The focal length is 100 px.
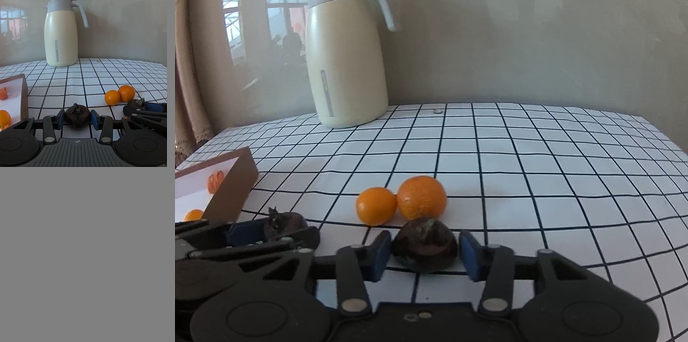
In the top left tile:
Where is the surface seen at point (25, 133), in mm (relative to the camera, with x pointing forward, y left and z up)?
(57, 45, -39)

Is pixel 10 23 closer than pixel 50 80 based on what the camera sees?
No

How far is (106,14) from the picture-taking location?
361 mm

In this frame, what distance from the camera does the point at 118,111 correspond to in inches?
7.00

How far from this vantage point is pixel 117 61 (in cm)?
43.5

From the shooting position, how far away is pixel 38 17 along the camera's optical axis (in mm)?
335

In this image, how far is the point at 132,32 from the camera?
0.411m

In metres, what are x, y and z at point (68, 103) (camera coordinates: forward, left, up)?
(0.194, 0.032, -0.043)

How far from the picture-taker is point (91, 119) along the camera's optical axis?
5.20 inches

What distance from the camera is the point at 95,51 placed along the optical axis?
0.456 meters

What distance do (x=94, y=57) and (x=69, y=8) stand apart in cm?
27.4

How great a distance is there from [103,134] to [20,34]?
531mm

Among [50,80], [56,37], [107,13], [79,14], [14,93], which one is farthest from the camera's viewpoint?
[107,13]

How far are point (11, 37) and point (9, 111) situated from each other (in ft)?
1.397

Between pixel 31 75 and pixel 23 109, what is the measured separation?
0.206 m

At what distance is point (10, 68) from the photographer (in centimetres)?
36.8

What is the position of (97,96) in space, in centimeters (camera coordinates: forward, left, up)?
(21.7, -3.2, -3.0)

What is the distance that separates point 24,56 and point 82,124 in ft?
1.562

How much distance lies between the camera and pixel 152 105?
14.5cm

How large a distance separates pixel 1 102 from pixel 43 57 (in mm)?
326

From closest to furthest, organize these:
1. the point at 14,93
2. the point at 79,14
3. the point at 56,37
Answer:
the point at 14,93
the point at 56,37
the point at 79,14

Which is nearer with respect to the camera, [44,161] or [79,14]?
[44,161]
